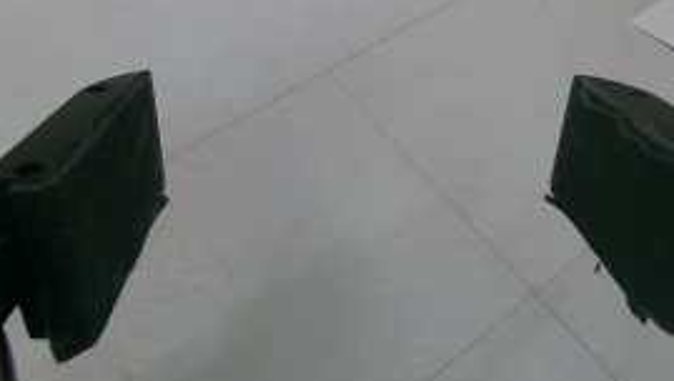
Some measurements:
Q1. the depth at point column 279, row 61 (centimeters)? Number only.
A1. 18

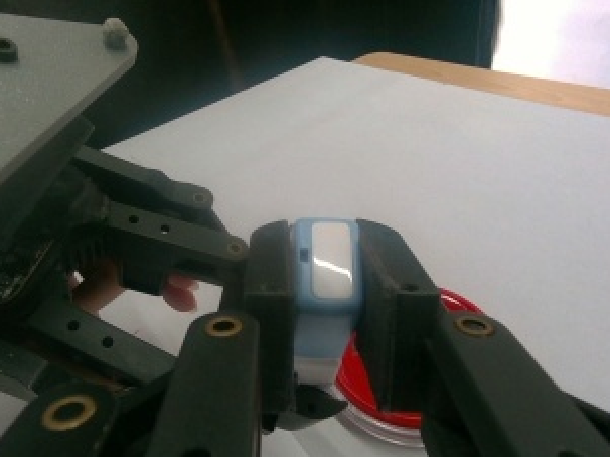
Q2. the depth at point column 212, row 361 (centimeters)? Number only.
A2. 6

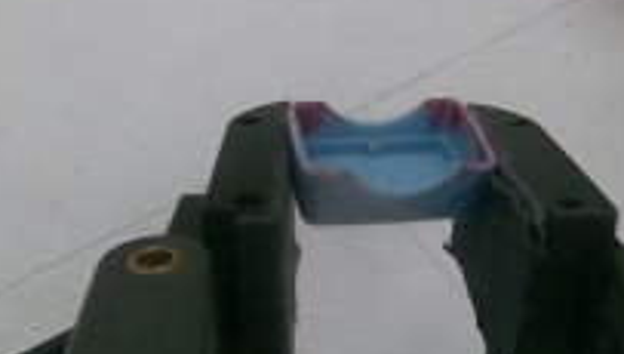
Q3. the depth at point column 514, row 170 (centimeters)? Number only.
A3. 9

